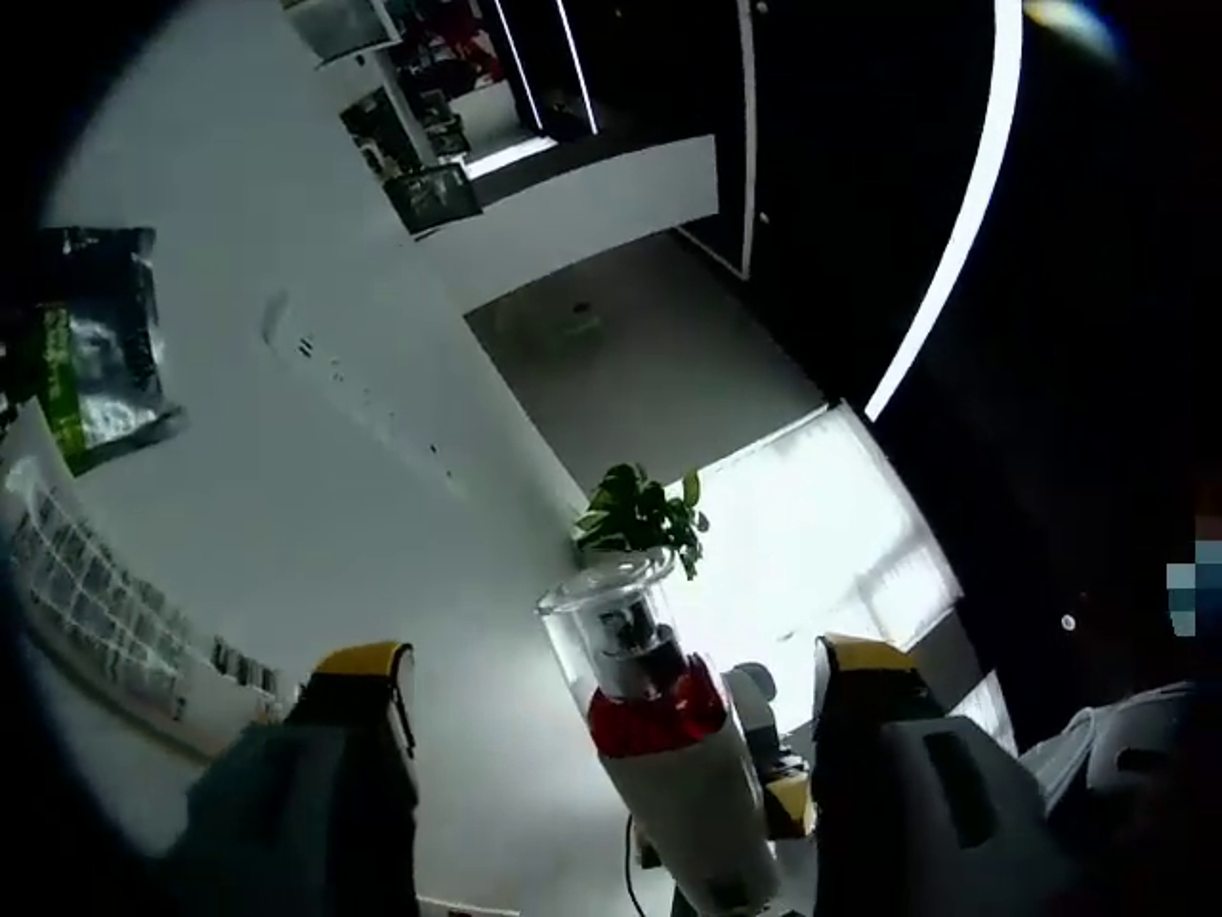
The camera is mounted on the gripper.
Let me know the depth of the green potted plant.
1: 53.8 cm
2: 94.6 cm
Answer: 2
